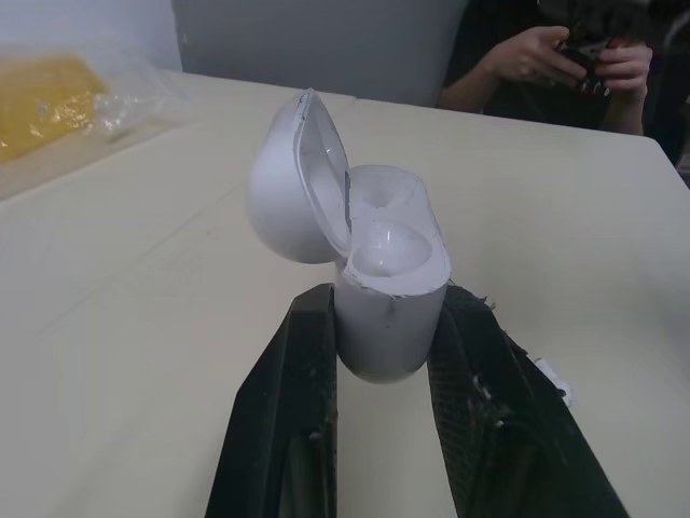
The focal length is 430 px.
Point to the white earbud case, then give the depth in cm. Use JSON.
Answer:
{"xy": [389, 291], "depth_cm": 7.0}

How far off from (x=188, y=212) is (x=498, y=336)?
302 millimetres

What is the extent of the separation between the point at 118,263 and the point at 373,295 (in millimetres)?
251

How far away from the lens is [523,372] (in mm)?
65

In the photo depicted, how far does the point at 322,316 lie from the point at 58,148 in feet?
1.452

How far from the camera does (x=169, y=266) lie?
0.271 metres

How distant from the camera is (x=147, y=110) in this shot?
0.477 metres

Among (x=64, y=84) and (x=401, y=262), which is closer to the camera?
(x=401, y=262)

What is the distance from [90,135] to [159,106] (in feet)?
0.357

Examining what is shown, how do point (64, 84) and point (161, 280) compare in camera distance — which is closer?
point (161, 280)

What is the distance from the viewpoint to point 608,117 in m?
0.659

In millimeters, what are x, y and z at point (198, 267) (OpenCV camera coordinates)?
(-95, 5, 272)

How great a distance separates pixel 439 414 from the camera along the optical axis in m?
0.077

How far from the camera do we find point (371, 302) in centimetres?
7.1

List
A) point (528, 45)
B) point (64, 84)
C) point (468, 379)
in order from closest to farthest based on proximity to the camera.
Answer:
point (468, 379) → point (64, 84) → point (528, 45)

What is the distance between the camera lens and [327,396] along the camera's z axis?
62 millimetres

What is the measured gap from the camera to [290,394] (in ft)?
0.204

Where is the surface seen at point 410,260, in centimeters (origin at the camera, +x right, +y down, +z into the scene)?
(1.1, 0.0, 7.5)
